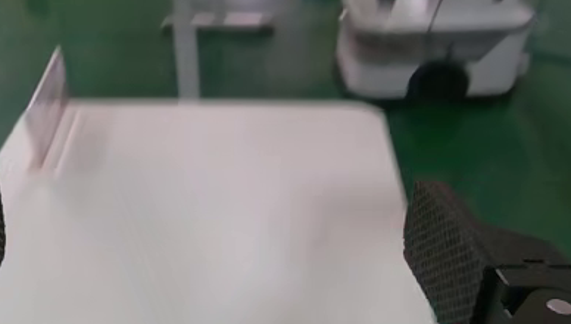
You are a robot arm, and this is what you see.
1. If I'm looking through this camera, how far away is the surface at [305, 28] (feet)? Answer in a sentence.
The camera sees the surface at [305, 28] at a depth of 7.5 feet.
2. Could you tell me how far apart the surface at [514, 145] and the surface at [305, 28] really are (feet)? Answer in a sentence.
A string stretched from the surface at [514, 145] to the surface at [305, 28] would measure 2.9 feet.
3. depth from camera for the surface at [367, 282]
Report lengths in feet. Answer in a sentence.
The distance between the lens and the surface at [367, 282] is 2.3 feet.
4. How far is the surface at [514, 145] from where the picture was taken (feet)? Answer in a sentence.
The depth of the surface at [514, 145] is 5.5 feet.
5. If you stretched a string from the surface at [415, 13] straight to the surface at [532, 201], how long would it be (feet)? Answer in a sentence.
The distance of the surface at [415, 13] from the surface at [532, 201] is about 1.8 feet.
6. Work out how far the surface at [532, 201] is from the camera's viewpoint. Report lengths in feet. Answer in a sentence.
Seen from the camera, the surface at [532, 201] lies at a depth of 5.0 feet.
